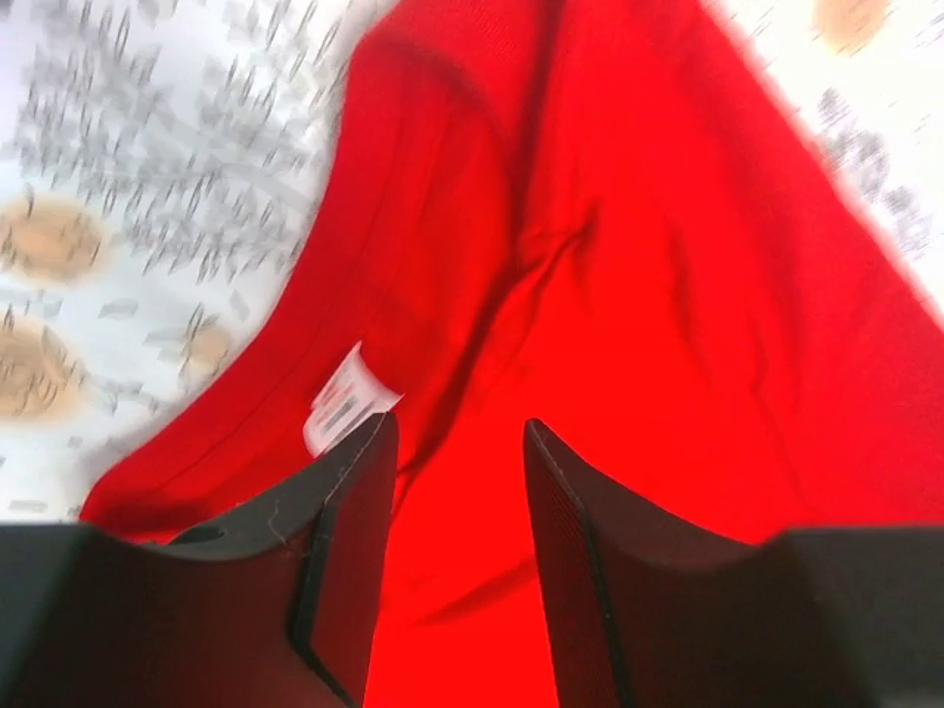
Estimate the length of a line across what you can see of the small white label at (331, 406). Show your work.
Real size: about 2.5 cm
Edges: (303, 427), (374, 376)
Size in the image = sqrt((374 - 303)^2 + (427 - 376)^2) = 87 px
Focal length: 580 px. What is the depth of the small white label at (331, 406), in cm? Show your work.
Distance = focal length * real size / size in the image = 580 * 2.5 / 87 = 16.7 cm
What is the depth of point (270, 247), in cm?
15.8
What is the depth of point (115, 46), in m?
0.13
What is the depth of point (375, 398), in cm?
16.4
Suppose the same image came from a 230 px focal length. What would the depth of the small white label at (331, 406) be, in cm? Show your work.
Distance = focal length * real size / size in the image = 230 * 2.5 / 87 = 6.6 cm
